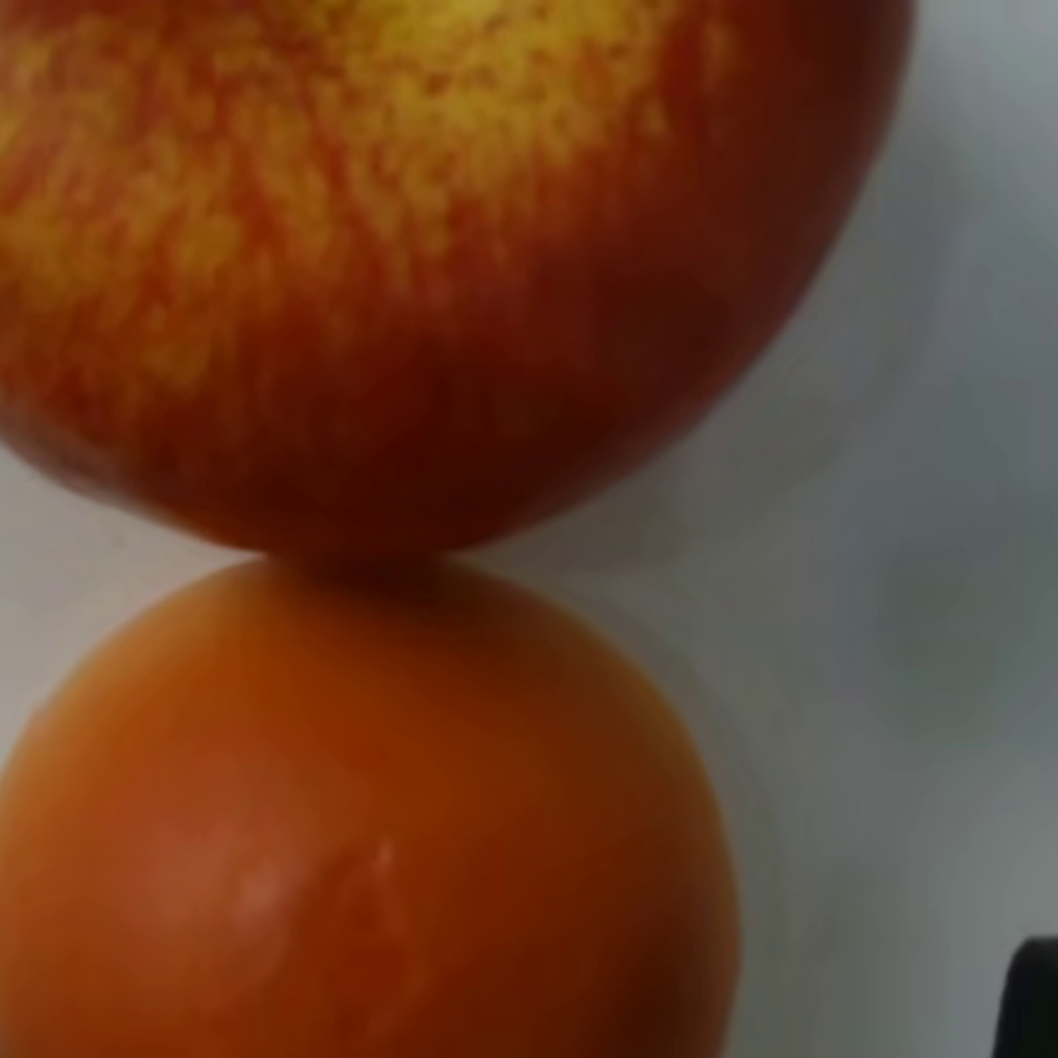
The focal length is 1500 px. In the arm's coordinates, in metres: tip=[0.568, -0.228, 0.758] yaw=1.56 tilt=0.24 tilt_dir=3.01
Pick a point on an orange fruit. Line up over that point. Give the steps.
Orange fruit: at (355, 899)
Going straight down, the gripper lands at: (412, 995)
Gap right in the picture ≈ -0.005 m
Gap up in the picture ≈ 0.014 m
Picture right, in the arm's axes = (cos(yaw), sin(yaw)) = (cos(1.56), sin(1.56)) = (0.011, 1.000)
Picture up, in the arm's axes = (-sin(yaw), cos(yaw)) = (-1.000, 0.011)
Move = gap right * picture right + gap up * picture up = -0.005 * (0.011, 1.000) + 0.014 * (-1.000, 0.011) = (-0.014, -0.005) m
Target = tip + move = (0.568, -0.228) + (-0.014, -0.005) = (0.554, -0.233) m
Distance to move = sqrt((-0.014)^2 + (-0.005)^2) = 0.015 m
Lined up before the move (within 0.02 m)? 0.015 < 0.02, so yes
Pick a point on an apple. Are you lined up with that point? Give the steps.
Apple: at (320, 250)
Going straight down, the gripper lands at: (412, 995)
Gap right in the picture ≈ -0.007 m
Gap up in the picture ≈ 0.055 m
Picture right, in the arm's axes = (cos(yaw), sin(yaw)) = (cos(1.56), sin(1.56)) = (0.011, 1.000)
Picture up, in the arm's axes = (-sin(yaw), cos(yaw)) = (-1.000, 0.011)
Move = gap right * picture right + gap up * picture up = -0.007 * (0.011, 1.000) + 0.055 * (-1.000, 0.011) = (-0.055, -0.006) m
Target = tip + move = (0.568, -0.228) + (-0.055, -0.006) = (0.513, -0.234) m
Distance to move = sqrt((-0.055)^2 + (-0.006)^2) = 0.055 m
Lined up (within 0.02 m)? 0.055 >= 0.02, so no
